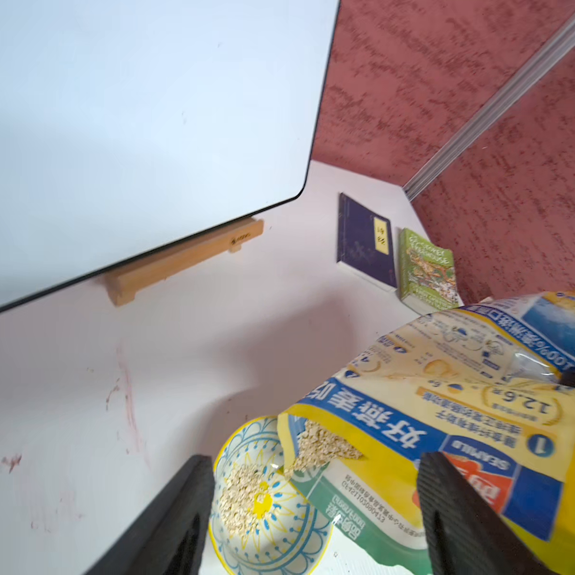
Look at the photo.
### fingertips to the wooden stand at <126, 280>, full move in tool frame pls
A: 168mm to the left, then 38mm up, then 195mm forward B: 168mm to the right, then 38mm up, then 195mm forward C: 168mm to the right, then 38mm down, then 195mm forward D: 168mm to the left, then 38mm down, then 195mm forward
D

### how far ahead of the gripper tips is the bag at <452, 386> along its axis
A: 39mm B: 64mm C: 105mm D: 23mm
C

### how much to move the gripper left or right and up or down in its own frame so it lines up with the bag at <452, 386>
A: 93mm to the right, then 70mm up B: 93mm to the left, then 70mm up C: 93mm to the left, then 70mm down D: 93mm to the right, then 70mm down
D

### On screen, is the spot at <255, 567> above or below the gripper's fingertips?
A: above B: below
B

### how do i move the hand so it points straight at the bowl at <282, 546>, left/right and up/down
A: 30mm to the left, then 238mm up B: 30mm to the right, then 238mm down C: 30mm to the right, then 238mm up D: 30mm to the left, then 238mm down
D

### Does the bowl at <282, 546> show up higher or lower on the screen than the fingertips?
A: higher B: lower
B

